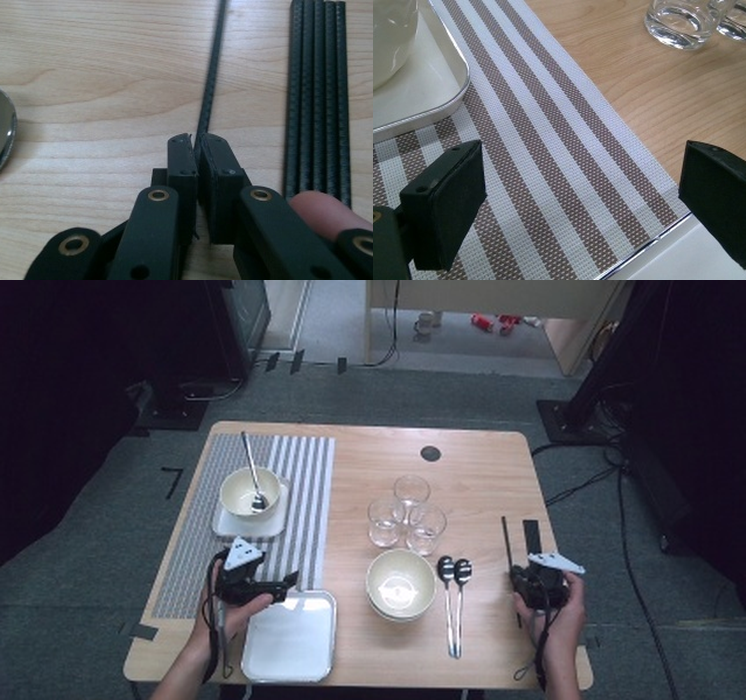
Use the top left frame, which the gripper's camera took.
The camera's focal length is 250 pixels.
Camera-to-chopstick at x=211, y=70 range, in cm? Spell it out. fourteen centimetres
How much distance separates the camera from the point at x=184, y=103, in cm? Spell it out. thirteen centimetres
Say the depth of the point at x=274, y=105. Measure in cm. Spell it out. thirteen centimetres
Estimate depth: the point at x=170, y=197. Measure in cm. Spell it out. seven centimetres
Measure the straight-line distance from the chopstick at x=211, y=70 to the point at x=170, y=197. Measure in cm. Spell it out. nine centimetres
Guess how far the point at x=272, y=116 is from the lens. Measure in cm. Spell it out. thirteen centimetres
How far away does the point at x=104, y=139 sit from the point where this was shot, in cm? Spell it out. twelve centimetres
